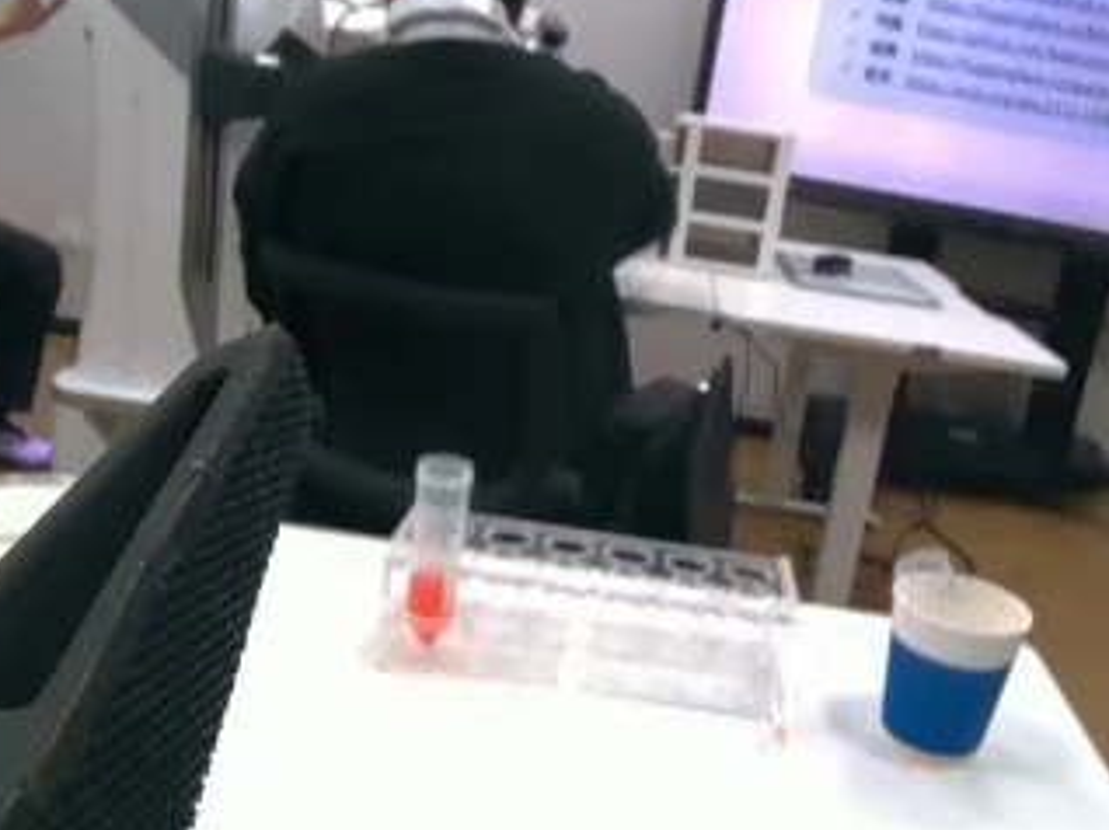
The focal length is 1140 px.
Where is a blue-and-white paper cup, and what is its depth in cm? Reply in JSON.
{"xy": [960, 619], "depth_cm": 65.0}
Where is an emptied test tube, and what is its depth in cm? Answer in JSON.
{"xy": [441, 472], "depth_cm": 64.4}
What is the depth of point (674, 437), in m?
1.552
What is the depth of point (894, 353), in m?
1.884
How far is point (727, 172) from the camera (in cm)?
223.6
